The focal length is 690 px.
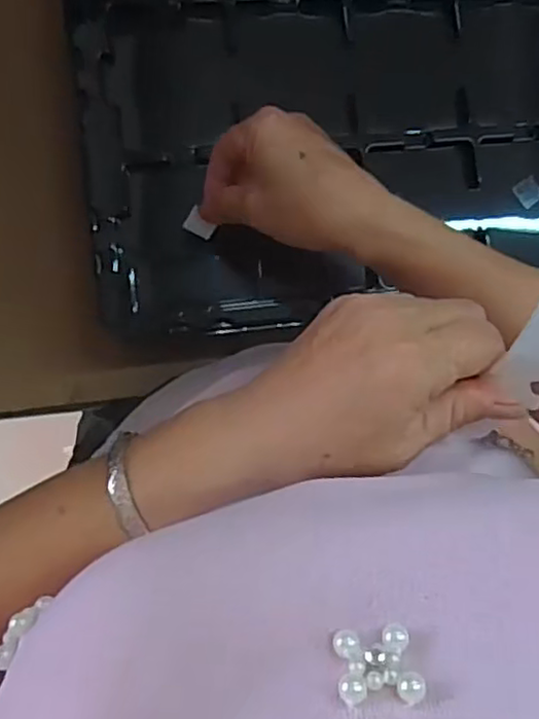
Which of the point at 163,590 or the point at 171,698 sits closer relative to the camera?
the point at 171,698

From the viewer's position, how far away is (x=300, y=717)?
0.630 feet

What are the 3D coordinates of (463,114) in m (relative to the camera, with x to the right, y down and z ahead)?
(0.138, -0.174, 0.477)

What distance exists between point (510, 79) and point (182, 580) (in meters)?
0.422

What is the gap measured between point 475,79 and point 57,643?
0.443m

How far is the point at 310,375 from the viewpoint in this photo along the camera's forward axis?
28.3cm

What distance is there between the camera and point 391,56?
18.54 inches

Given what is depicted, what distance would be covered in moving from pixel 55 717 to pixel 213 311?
29.1 cm

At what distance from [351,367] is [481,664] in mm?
114

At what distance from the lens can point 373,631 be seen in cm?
21.2

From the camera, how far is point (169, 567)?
0.229 m

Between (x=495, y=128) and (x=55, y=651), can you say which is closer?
(x=55, y=651)

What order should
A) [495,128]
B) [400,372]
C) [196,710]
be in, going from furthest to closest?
[495,128] > [400,372] > [196,710]

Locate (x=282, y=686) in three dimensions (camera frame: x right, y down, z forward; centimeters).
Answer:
(0.4, 9.0, 19.9)

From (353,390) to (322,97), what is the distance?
0.913ft

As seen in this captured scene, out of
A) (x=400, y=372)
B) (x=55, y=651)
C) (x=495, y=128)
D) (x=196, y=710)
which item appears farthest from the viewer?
(x=495, y=128)

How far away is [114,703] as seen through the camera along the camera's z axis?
195 mm

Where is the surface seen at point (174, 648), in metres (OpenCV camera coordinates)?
(-0.027, 0.082, 0.205)

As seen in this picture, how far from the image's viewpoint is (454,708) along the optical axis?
0.629 feet

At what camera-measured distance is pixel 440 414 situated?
0.286 metres

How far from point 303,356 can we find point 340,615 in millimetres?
108

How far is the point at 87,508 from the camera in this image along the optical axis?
30.0 centimetres

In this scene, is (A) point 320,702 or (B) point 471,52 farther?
(B) point 471,52
